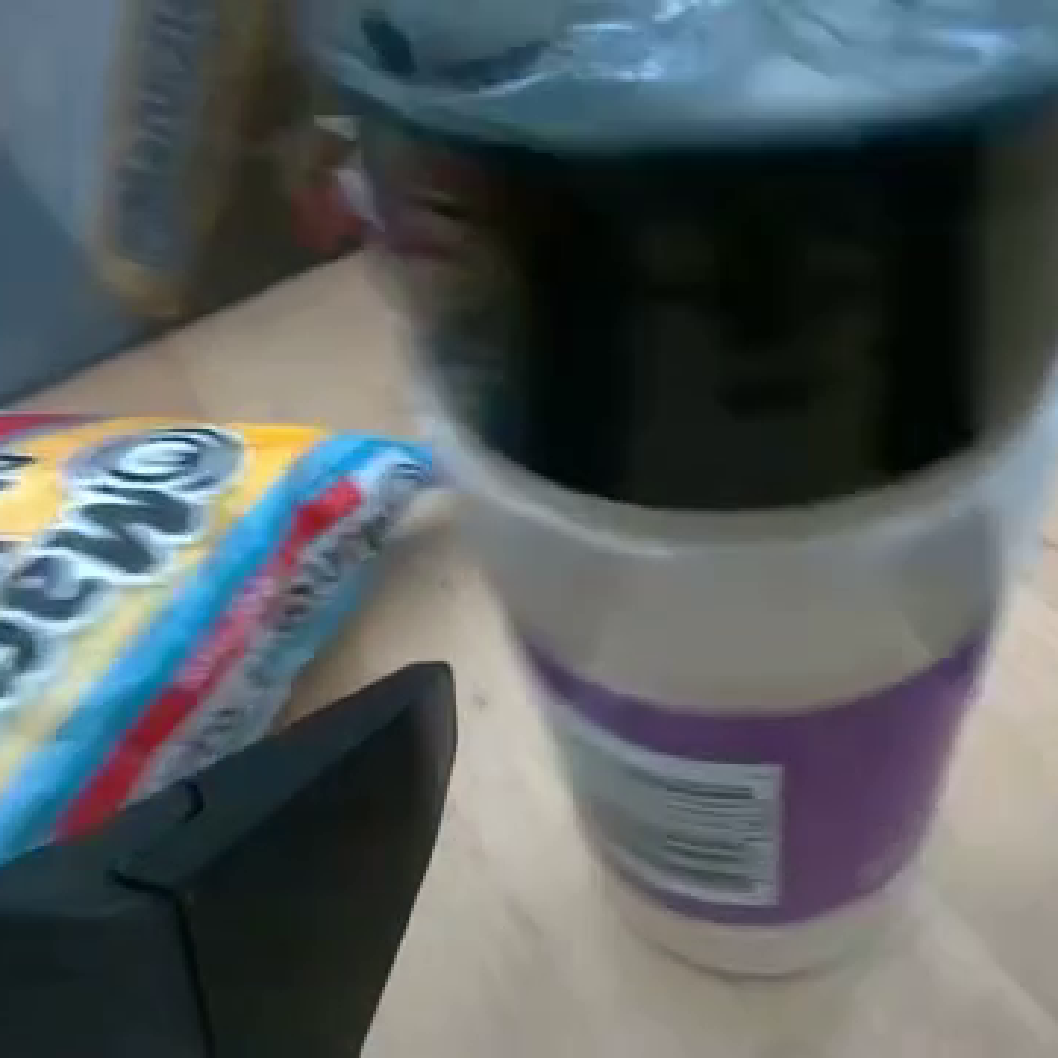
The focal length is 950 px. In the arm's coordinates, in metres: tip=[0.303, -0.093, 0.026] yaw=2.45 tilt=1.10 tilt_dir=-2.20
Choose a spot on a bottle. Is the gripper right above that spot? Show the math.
Bottle: at (753, 809)
Spot straight below the gripper: (775, 817)
Error right in the picture ≈ -0.001 m
Error up in the picture ≈ -0.023 m
Picture right, in the arm's axes = (cos(yaw), sin(yaw)) = (cos(2.45), sin(2.45)) = (-0.770, 0.638)
Picture up, in the arm's axes = (-sin(yaw), cos(yaw)) = (-0.638, -0.770)
Move = error right * picture right + error up * picture up = -0.001 * (-0.770, 0.638) + (-0.023) * (-0.638, -0.770) = (0.015, 0.017) m
Target = tip + move = (0.303, -0.093) + (0.015, 0.017) = (0.318, -0.076) m
Distance to move = sqrt(0.015^2 + 0.017^2) = 0.023 m
Lined up (within 0.02 m)? 0.023 >= 0.02, so no
